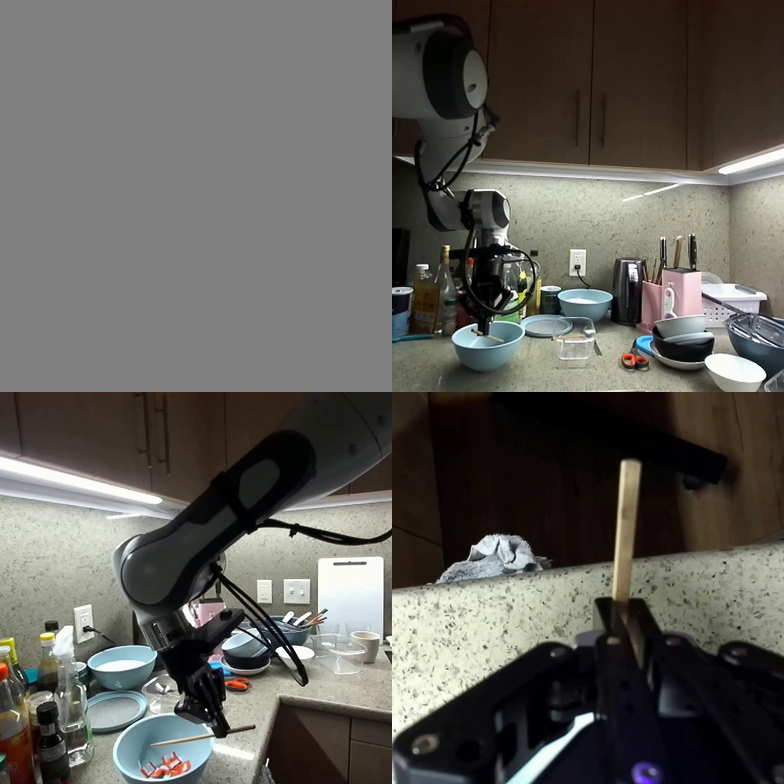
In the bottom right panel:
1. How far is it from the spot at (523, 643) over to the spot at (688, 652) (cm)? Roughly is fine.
From the spot at (523, 643) to the spot at (688, 652) it is 19 cm.
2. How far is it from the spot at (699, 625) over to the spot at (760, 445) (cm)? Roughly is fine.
From the spot at (699, 625) to the spot at (760, 445) it is 102 cm.
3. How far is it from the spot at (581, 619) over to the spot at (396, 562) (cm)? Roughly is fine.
From the spot at (581, 619) to the spot at (396, 562) it is 62 cm.
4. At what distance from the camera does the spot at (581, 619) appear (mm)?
Looking through the camera, the spot at (581, 619) is about 295 mm away.
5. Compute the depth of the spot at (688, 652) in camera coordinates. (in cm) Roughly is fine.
Along the camera's viewing axis, the spot at (688, 652) is 13 cm out.
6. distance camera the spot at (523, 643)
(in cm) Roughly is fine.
Relative to the camera, the spot at (523, 643) sits at a depth of 29 cm.
